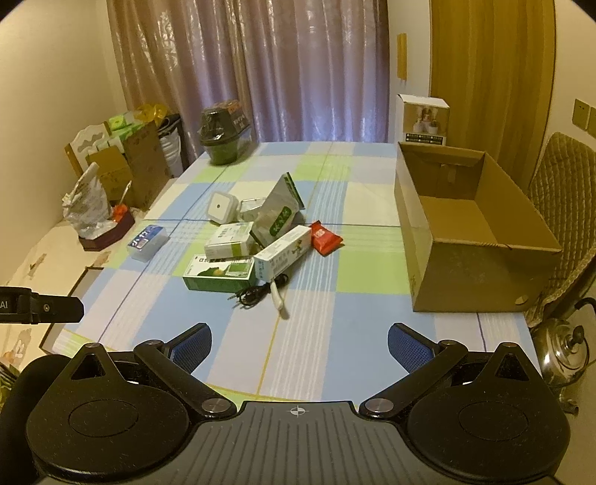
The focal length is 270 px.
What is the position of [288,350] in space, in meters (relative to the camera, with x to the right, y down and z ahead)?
(-0.011, 0.119, 0.350)

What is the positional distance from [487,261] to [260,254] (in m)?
0.312

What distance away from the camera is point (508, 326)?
32.4 centimetres

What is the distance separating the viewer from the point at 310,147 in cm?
84.8

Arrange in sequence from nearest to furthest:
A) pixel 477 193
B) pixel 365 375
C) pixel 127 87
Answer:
pixel 365 375 < pixel 477 193 < pixel 127 87

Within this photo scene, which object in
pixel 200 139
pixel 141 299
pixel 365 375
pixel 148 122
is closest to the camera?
pixel 365 375

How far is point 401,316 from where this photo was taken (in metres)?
0.372

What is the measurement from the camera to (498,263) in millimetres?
285

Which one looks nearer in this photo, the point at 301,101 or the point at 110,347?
the point at 110,347

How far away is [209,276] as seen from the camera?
42.0cm

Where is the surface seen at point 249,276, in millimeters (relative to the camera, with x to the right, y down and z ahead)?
(-71, 26, 413)

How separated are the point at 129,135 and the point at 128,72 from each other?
89.4 cm

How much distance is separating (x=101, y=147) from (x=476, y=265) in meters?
1.535

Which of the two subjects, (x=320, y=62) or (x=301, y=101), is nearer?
(x=320, y=62)

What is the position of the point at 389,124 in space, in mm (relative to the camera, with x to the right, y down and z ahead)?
(550, -796, 1458)

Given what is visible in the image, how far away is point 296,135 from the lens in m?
1.711

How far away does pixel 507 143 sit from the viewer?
0.729 m

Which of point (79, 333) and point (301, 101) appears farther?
point (301, 101)

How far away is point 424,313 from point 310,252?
0.724 feet

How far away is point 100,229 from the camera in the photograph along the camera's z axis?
3.394 ft

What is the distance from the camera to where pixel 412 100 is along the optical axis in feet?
2.031

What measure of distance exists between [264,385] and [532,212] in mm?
477

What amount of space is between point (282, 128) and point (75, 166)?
129.5 centimetres
